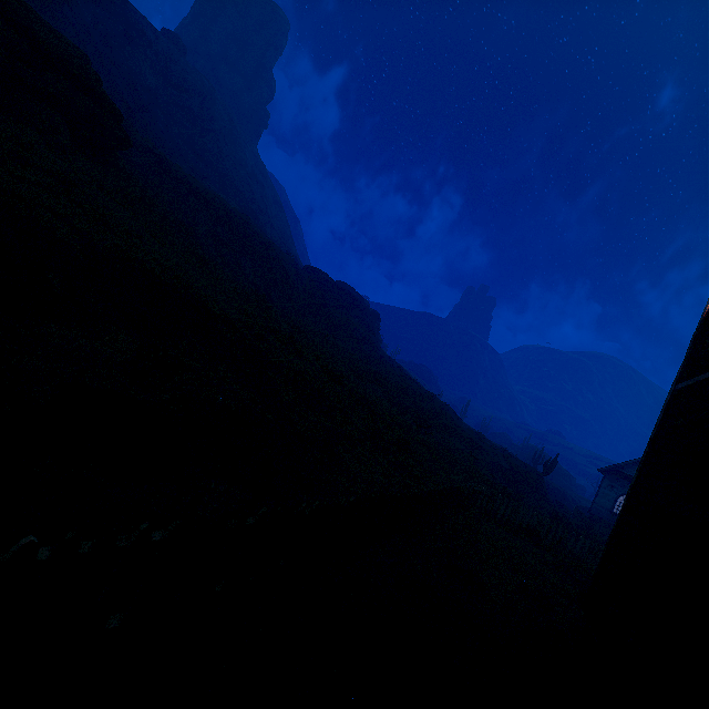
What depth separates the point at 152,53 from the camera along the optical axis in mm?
37375

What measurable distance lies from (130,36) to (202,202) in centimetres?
2228

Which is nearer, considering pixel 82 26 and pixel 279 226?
pixel 82 26

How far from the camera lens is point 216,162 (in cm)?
4503

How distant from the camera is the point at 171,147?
118ft

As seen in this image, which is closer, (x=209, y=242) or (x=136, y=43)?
(x=209, y=242)

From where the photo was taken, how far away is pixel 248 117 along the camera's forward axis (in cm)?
6238

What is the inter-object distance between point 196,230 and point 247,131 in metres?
51.3

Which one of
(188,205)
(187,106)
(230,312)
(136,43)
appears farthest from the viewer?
(187,106)

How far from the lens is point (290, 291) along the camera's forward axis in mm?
31859

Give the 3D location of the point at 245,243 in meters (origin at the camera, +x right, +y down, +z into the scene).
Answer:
(-9.10, -9.28, 29.56)

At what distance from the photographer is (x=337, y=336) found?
1330 inches

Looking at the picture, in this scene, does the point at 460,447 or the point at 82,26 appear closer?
the point at 460,447

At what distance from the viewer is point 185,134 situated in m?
41.2

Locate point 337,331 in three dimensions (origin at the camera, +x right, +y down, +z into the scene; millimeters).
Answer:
(-1680, -2222, 34688)

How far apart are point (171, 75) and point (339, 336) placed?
3679cm

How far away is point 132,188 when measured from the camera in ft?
50.5

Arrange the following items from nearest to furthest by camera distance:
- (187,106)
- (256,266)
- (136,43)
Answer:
(256,266)
(136,43)
(187,106)

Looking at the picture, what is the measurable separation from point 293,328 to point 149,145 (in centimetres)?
1809

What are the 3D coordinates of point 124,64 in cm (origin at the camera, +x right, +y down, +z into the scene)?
(-2111, -2661, 3256)

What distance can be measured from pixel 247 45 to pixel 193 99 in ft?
86.8

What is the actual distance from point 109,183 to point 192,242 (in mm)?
8126

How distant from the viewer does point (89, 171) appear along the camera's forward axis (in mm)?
12656
